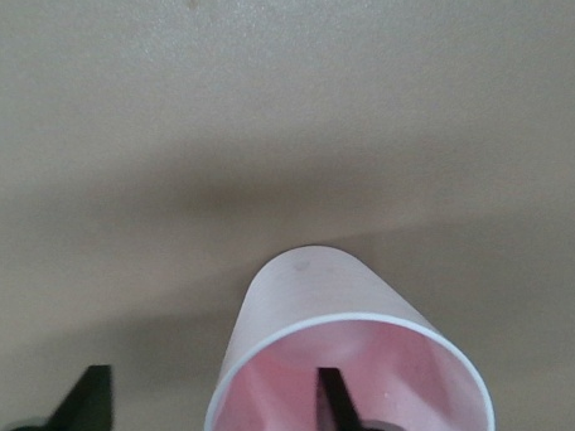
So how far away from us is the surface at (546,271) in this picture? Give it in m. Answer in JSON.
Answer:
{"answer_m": 0.210}
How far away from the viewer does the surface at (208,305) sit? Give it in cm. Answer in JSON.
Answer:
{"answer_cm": 20.1}
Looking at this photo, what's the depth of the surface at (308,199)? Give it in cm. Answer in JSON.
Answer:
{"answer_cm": 19.3}
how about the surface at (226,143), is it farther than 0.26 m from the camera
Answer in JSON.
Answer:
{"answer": false}
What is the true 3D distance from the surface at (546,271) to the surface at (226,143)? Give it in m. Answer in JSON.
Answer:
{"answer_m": 0.141}
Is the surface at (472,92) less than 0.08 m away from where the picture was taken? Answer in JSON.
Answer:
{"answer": false}
